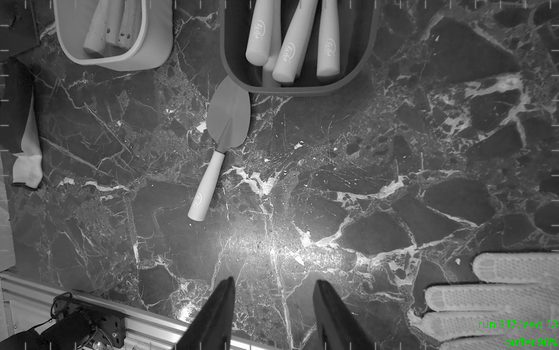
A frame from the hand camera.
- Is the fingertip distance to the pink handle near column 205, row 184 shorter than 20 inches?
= yes
